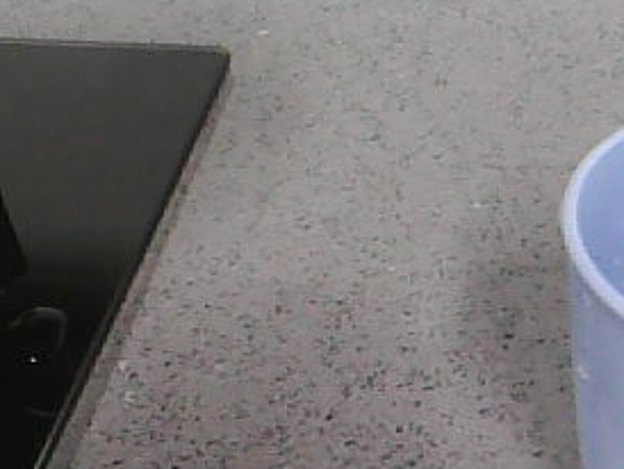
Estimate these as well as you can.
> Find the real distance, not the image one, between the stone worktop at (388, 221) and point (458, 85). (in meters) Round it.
0.08 m
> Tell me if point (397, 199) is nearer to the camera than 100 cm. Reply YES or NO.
YES
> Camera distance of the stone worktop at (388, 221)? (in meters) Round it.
0.39 m
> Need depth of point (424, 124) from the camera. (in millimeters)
434 mm
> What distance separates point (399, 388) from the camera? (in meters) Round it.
0.34 m
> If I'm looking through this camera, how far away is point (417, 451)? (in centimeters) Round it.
32 cm
